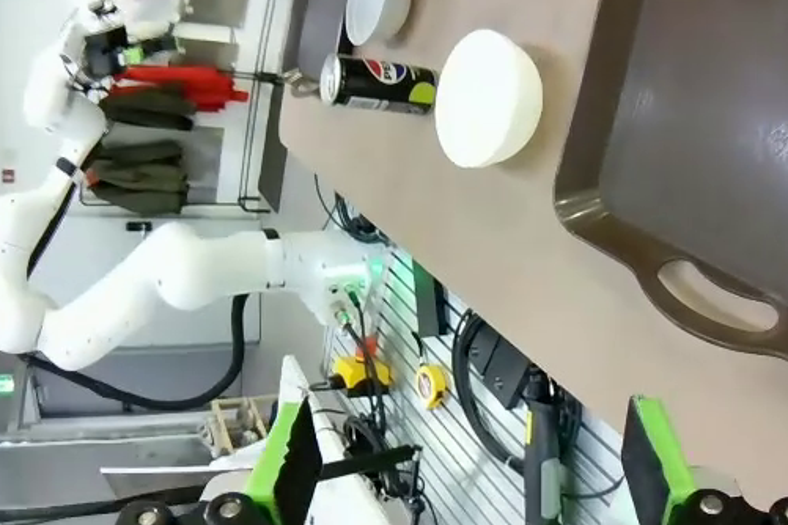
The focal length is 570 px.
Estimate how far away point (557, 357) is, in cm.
44.0
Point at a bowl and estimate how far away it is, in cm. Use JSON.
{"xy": [379, 0], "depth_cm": 63.8}
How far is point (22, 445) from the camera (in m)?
2.989
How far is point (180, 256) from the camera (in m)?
0.845
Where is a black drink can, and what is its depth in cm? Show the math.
Location: (362, 84)
Opposite edges: (375, 109), (381, 60)
Size in the image = sqrt((381 - 375)^2 + (109 - 60)^2) = 49 px
Real size: about 5.0 cm
Distance = focal length * real size / size in the image = 570 * 5.0 / 49 = 58.2 cm
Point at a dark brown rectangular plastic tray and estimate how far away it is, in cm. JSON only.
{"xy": [763, 135], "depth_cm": 29.0}
